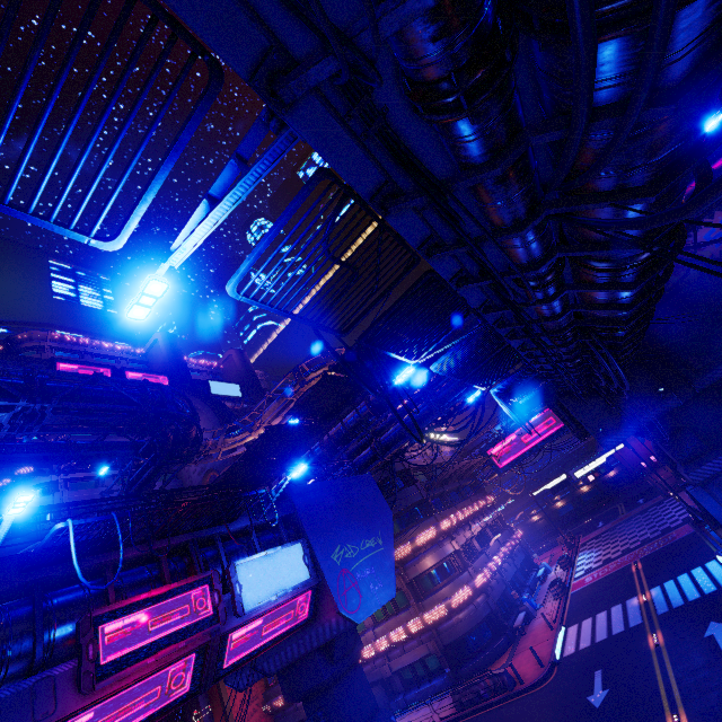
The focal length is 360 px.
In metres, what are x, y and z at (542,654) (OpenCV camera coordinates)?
(11.18, 18.15, 22.30)

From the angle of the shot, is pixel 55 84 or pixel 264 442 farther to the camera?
pixel 264 442

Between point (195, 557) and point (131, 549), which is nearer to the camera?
point (131, 549)

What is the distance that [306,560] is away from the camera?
570 inches

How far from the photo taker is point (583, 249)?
6.11 meters

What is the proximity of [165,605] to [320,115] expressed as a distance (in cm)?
1230

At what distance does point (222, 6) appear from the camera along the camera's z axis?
2719 mm

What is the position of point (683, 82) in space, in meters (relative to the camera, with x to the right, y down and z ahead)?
(2.82, -2.43, 3.16)

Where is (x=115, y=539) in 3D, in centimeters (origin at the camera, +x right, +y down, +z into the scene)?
(-666, 486, 980)

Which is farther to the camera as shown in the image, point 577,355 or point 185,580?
point 577,355

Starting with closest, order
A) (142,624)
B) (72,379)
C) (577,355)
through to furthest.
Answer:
(142,624) < (577,355) < (72,379)

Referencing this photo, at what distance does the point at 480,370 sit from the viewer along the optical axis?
13.8 meters

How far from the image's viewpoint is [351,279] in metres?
6.44

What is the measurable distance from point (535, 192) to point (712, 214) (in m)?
34.1

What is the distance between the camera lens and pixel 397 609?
96.4ft

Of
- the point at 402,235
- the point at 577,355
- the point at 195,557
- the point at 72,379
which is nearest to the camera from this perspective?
the point at 402,235

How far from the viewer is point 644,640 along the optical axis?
699 inches

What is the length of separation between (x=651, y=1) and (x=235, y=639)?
15.7 metres

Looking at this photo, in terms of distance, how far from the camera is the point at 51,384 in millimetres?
17188

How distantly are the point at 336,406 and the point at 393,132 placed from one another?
22.6 m

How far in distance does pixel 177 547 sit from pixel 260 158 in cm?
1299

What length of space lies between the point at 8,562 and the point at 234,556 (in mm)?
6260

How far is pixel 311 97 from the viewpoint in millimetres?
3492
